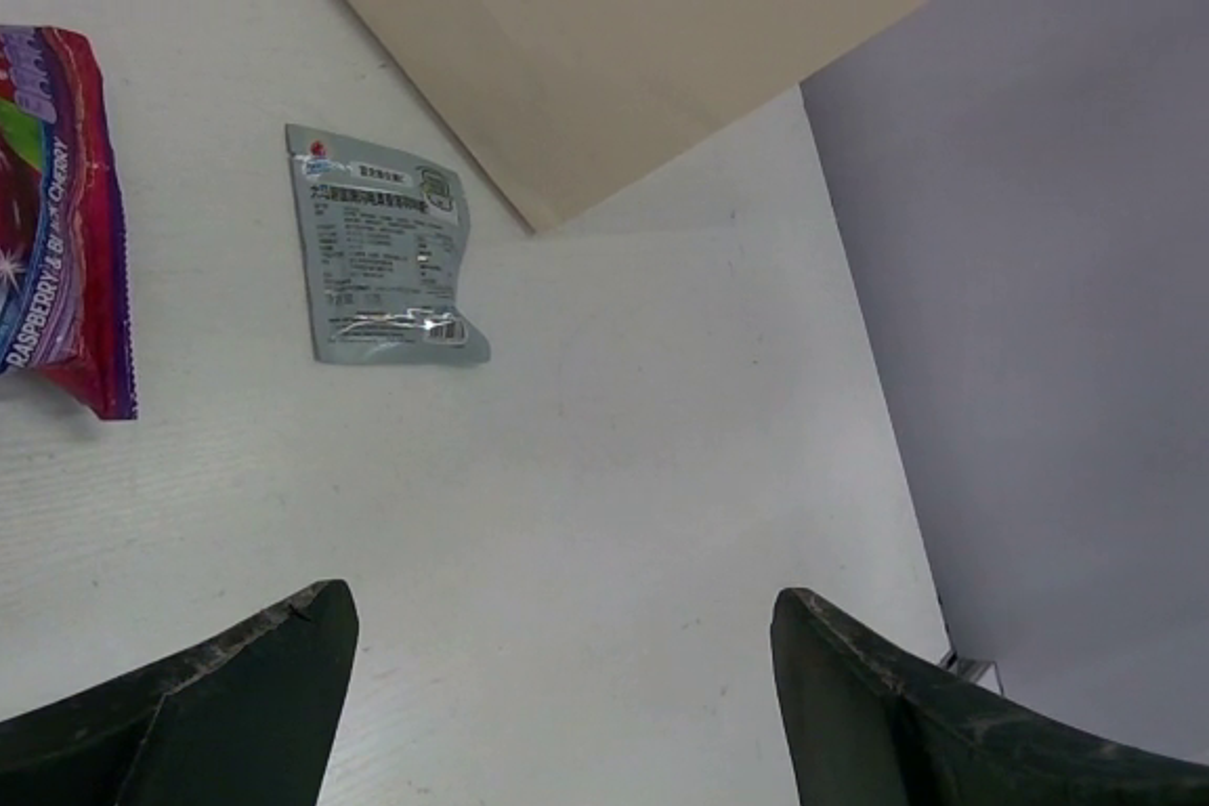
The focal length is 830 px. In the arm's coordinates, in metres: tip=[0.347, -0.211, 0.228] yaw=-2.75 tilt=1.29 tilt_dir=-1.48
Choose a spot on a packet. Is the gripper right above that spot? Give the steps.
Packet: pixel (383, 215)
Going straight down, the gripper lands at: (159, 669)
Error right in the image ≈ 0.063 m
Error up in the image ≈ 0.213 m
Image right, in the arm's axes = (cos(yaw), sin(yaw)) = (cos(-2.75), sin(-2.75)) = (-0.924, -0.382)
Image up, in the arm's axes = (-sin(yaw), cos(yaw)) = (0.382, -0.924)
Move = error right × image right + error up × image up = 0.063 × (-0.924, -0.382) + 0.213 × (0.382, -0.924) = (0.023, -0.221) m
Goal = tip + move = (0.347, -0.211) + (0.023, -0.221) = (0.370, -0.432) m
Length of the move = √(0.023² + (-0.221)²) = 0.222 m
Lined up (within 0.02 m)? 0.222 ≥ 0.02, so no
